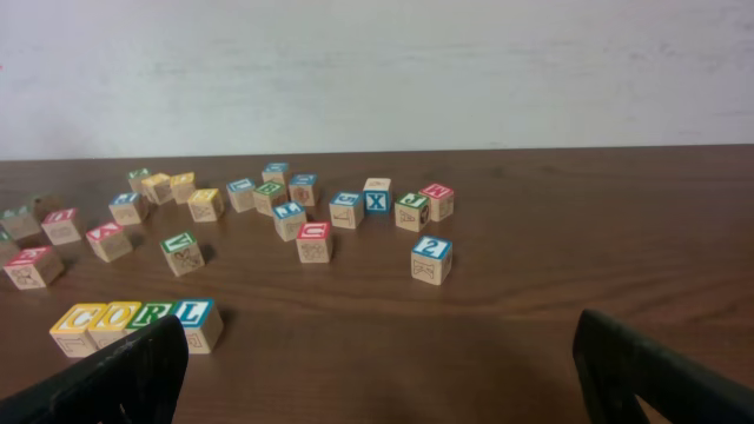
**Question:** Would a move to the left bring the gripper in line with the cropped cube @ x=68, y=331? (Y/N)
**Answer:** Y.

**Question:** Determine if the end effector, advanced 400mm along its pointing direction, would still be short of the cropped cube @ x=68, y=331. (Y/N)
**Answer:** N.

